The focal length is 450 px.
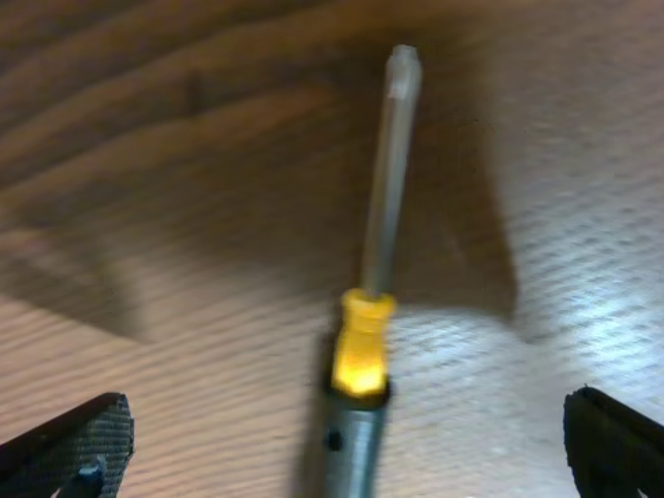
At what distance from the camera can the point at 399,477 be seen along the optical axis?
13.5 cm

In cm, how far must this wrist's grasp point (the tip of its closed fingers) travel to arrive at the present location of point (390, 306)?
2.6

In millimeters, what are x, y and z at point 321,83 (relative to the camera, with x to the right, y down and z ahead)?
(-2, -35, 94)

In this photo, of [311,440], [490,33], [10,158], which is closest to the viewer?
[490,33]

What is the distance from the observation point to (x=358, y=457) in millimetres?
125

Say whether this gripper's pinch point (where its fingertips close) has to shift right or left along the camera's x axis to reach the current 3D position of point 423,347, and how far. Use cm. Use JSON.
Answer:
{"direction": "right", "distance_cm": 2.1}

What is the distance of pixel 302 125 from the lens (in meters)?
0.10

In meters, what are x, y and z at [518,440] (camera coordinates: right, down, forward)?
(0.053, 0.055, 0.125)

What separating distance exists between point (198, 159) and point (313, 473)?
0.10m

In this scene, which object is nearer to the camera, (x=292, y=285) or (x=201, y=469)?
(x=292, y=285)

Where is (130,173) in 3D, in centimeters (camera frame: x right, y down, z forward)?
(-4.7, -1.7, 10.6)

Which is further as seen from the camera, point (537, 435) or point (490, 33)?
point (537, 435)

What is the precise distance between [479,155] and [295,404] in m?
0.08

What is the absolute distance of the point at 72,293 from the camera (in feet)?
0.40

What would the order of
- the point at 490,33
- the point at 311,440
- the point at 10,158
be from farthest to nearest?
the point at 311,440, the point at 10,158, the point at 490,33

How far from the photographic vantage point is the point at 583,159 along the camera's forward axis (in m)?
0.10

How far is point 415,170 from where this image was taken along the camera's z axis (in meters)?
0.10

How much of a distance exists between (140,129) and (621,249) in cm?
11.4

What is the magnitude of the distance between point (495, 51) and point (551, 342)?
0.07 meters

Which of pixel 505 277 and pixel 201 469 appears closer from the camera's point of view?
pixel 505 277

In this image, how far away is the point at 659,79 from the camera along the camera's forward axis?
8.7cm

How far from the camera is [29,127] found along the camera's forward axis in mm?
104

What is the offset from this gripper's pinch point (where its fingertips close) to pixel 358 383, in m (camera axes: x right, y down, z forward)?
(0.004, 0.000, 0.018)

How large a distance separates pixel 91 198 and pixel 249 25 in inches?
2.18

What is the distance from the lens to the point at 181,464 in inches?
5.60

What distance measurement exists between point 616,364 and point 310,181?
3.61 inches

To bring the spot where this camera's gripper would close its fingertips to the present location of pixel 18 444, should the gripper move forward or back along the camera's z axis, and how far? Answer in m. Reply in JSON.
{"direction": "back", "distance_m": 0.023}
